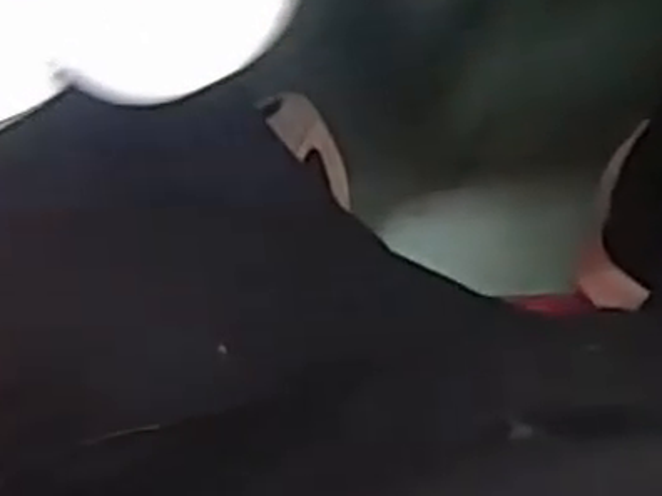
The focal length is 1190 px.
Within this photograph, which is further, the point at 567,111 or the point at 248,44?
the point at 567,111

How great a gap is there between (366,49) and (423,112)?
79 mm

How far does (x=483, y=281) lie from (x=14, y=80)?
2.525 feet

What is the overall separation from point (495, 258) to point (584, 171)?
0.391ft

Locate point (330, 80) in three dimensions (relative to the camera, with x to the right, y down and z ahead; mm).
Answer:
(-1, -151, 1072)

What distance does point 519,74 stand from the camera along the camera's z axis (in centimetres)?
104.1

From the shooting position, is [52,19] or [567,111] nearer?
[52,19]

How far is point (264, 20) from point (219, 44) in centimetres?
1.3

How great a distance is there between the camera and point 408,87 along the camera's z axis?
3.584 ft

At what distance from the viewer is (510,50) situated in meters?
1.037

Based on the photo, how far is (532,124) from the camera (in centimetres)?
105.3

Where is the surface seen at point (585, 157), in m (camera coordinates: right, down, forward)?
(0.227, -0.081, 1.087)

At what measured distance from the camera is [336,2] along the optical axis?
106.8cm

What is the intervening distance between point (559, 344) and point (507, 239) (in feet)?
2.140

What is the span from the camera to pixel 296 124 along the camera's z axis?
1.043 m

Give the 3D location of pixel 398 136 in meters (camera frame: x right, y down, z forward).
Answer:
(0.061, -0.103, 1.096)

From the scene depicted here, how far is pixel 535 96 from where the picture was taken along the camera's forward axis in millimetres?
1053

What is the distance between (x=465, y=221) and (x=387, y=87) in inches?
5.53

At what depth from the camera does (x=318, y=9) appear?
1062 mm

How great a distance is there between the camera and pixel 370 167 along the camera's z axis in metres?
1.091
